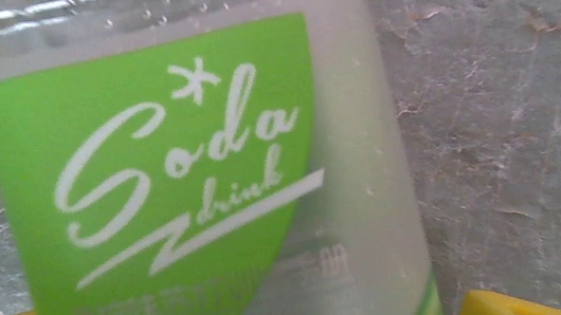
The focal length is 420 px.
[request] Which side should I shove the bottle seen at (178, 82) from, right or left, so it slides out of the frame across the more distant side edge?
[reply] left
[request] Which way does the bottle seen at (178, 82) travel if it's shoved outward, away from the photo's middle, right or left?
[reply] left
